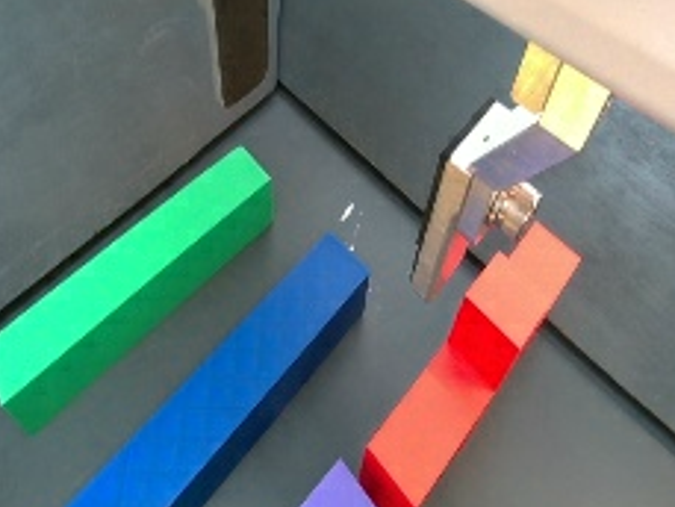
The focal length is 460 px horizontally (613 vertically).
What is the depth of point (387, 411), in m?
0.295
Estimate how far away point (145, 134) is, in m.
0.365
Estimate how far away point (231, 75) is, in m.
0.149
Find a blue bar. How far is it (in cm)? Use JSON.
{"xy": [225, 408], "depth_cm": 25.6}
